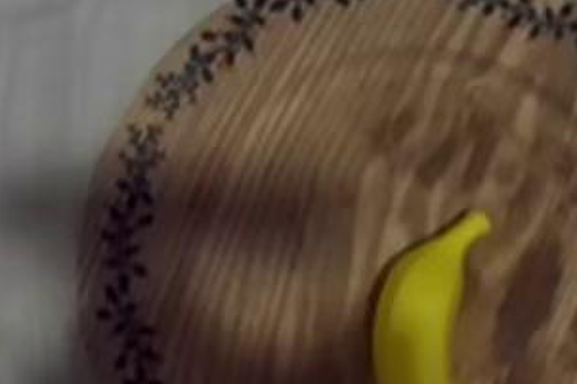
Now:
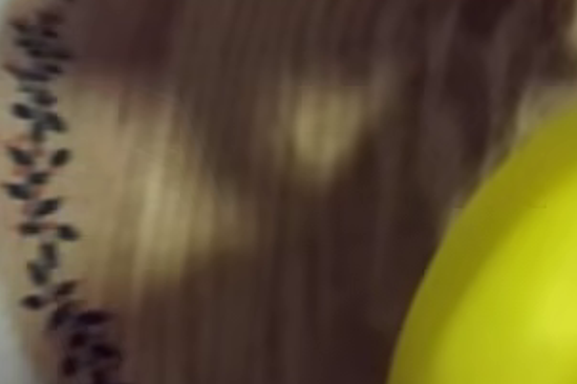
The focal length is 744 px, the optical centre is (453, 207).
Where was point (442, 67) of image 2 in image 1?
[400, 203]
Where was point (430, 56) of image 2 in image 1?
[394, 195]
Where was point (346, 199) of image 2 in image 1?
[332, 276]
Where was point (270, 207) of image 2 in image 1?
[282, 275]
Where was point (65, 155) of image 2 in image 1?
[150, 221]
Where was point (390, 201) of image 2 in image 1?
[359, 281]
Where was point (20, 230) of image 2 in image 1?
[104, 265]
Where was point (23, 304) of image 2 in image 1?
[95, 317]
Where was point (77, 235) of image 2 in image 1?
[147, 275]
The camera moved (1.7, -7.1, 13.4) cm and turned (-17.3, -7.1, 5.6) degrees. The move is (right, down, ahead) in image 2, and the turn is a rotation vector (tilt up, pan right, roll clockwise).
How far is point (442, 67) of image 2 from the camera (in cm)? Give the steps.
Same point in image 1: (400, 203)
Lens distortion: small
Corrected for the turn = (400, 203) rotated by (17.3, 7.1, -5.6) degrees = (481, -28)
Disparity in y = -28 - 67 = -95 px
Pixels from centre = -28 - 207 = -235 px
Depth = (focal length * move down - pixels from centre * move ahead) / disparity = (744 * (-7.1) - (-235) * 13.4) / (-95) = (-5282.4 - (-3149)) / (-95) = -2133.4 / (-95) = 22.5 cm
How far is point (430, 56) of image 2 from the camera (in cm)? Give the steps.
Same point in image 1: (394, 195)
Lens distortion: small
Corrected for the turn = (394, 195) rotated by (17.3, 7.1, -5.6) degrees = (474, -36)
Disparity in y = -36 - 56 = -92 px
Pixels from centre = -36 - 207 = -243 px
Depth = (focal length * move down - pixels from centre * move ahead) / disparity = (744 * (-7.1) - (-243) * 13.4) / (-92) = (-5282.4 - (-3256.2)) / (-92) = -2026.2 / (-92) = 22.0 cm
